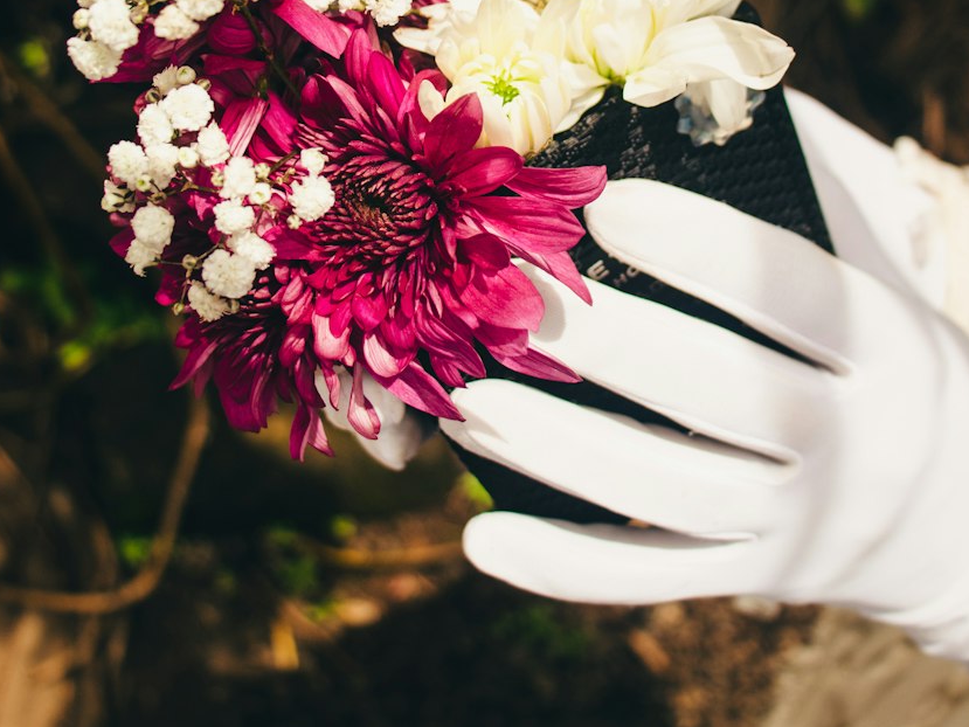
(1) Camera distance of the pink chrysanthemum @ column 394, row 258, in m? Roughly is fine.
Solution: Somewhere near 0.28 metres.
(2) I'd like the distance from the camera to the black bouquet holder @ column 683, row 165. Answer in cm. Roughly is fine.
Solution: 32 centimetres from the camera.
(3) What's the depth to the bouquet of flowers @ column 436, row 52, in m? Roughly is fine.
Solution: 0.28 metres, roughly.
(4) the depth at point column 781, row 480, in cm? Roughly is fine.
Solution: Estimated at 34 centimetres.
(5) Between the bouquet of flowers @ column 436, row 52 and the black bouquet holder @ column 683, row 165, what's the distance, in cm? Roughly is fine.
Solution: I'd say 7 centimetres.
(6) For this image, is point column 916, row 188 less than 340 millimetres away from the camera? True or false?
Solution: False
